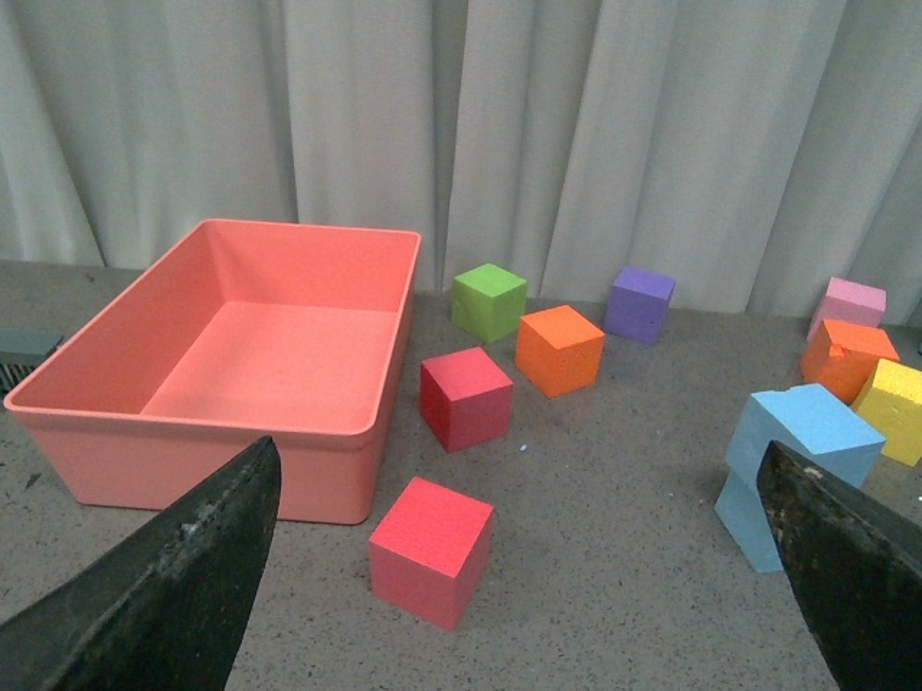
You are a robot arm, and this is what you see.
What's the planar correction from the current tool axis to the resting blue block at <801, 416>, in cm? right by 20.9 centimetres; down by 15.1 centimetres
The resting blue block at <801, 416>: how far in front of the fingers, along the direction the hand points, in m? 0.218 metres
